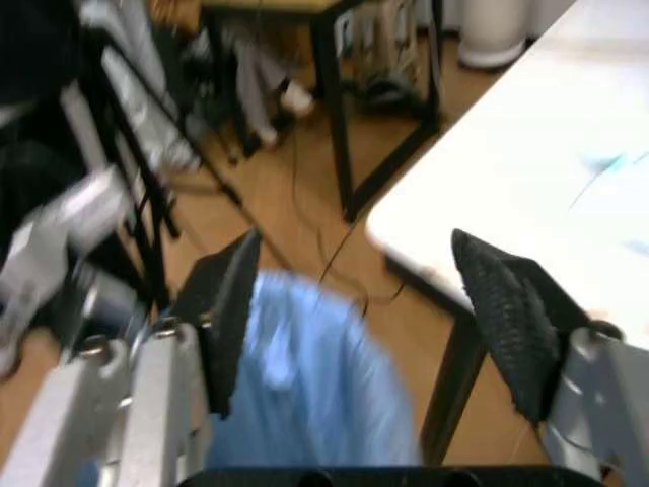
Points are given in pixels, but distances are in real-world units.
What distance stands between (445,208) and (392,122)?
1.835m

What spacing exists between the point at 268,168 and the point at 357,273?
900 mm

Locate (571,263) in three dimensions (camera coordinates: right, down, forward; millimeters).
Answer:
(201, 13, 259)

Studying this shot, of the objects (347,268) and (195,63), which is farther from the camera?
(195,63)

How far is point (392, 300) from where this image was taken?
125.1 cm

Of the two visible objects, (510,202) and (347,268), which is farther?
(347,268)

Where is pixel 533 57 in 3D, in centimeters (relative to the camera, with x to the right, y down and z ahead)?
(31.4, -20.4, 47.5)

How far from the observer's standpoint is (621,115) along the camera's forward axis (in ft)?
1.168

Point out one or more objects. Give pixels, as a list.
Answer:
- bin (303, 395)

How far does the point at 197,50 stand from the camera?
1.975m

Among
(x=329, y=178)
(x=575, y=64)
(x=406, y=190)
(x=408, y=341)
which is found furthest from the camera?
(x=329, y=178)

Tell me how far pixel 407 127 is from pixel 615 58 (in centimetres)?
158.7

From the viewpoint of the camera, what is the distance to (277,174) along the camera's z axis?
1.937m

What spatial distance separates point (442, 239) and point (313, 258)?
1179 millimetres

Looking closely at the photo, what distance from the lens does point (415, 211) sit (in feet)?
1.089

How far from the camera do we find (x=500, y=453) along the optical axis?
34.73 inches

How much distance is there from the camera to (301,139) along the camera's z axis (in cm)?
212.6

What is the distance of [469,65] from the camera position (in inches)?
85.54
